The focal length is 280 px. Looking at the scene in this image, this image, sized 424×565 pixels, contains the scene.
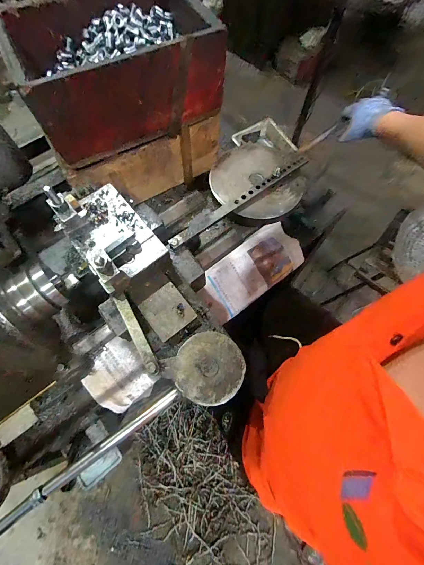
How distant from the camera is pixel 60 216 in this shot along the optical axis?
0.418 meters

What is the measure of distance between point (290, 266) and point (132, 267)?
14.71 inches

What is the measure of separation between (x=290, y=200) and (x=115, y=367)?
0.479m

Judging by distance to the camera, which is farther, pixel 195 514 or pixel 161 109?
pixel 195 514

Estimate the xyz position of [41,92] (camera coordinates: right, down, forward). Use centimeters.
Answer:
(-25.2, -28.1, 39.6)

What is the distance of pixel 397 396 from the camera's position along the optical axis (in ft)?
0.593

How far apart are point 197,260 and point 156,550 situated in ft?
3.955

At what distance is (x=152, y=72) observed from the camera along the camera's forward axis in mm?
456

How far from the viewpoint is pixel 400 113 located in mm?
513

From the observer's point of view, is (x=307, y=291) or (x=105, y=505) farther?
(x=307, y=291)

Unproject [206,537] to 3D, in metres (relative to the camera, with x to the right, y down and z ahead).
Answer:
(-0.019, 0.933, 1.036)

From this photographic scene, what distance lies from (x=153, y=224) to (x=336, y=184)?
1524 millimetres

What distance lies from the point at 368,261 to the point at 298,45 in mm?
2047

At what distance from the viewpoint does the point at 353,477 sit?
0.653 ft

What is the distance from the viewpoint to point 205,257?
50.8cm

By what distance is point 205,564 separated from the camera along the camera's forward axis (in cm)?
100.3

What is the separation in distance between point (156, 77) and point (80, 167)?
21.8 cm

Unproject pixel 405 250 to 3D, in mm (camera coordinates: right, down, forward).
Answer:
(503, -84, 724)

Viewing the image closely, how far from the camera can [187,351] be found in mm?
405

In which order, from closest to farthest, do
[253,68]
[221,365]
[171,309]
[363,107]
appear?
[221,365] → [171,309] → [363,107] → [253,68]

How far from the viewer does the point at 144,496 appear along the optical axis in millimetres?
1082

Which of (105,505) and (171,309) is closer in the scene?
(171,309)

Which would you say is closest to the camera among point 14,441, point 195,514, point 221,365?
point 221,365
